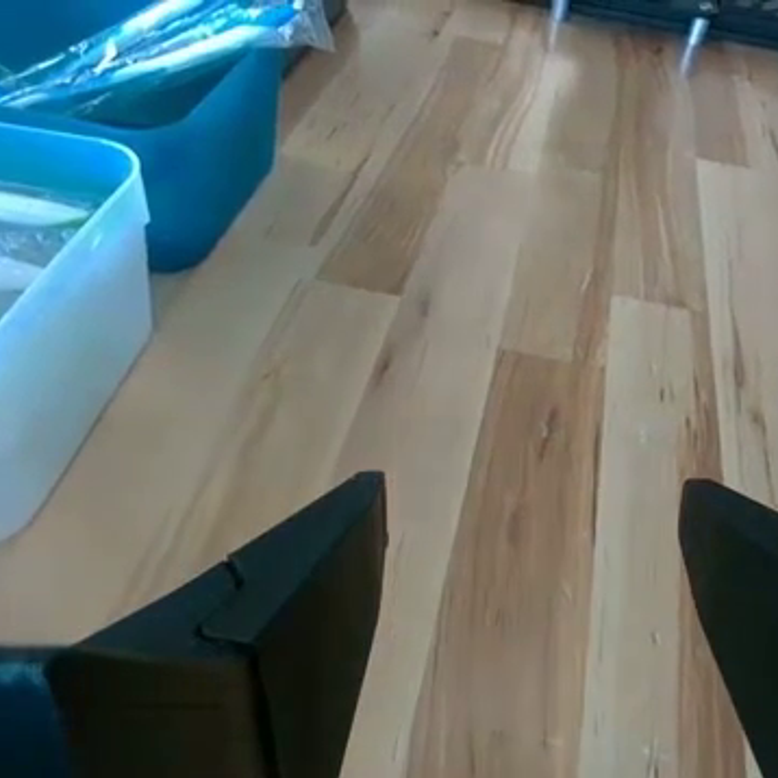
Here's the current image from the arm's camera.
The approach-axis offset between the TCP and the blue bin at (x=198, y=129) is 177 mm.
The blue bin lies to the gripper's left.
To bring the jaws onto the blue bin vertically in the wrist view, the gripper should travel 61 mm up.
